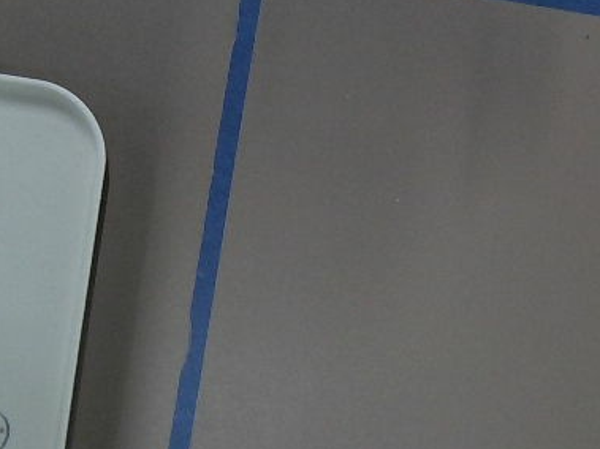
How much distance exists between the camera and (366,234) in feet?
1.18

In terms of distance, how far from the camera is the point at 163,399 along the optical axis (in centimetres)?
36.1

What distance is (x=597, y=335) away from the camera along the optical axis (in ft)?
1.20

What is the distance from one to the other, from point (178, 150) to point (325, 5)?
10.0 centimetres

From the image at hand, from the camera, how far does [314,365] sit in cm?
36.3

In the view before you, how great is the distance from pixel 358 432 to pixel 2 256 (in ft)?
0.64

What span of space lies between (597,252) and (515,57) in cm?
10.5

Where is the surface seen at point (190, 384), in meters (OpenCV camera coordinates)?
(-0.054, 0.079, 0.361)

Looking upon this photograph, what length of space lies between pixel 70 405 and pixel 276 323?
0.11 m

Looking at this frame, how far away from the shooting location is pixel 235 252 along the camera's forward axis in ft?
1.17

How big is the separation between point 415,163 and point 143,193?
0.438ft

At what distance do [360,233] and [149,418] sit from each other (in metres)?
0.14

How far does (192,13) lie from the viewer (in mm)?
349

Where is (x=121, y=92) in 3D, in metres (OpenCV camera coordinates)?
(-0.086, -0.064, 0.351)

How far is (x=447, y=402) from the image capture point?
36.6 centimetres

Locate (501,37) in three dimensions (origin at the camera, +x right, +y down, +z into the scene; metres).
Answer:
(0.098, -0.091, 0.354)

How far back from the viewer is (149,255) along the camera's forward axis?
0.36 metres

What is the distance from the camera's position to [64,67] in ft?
1.15
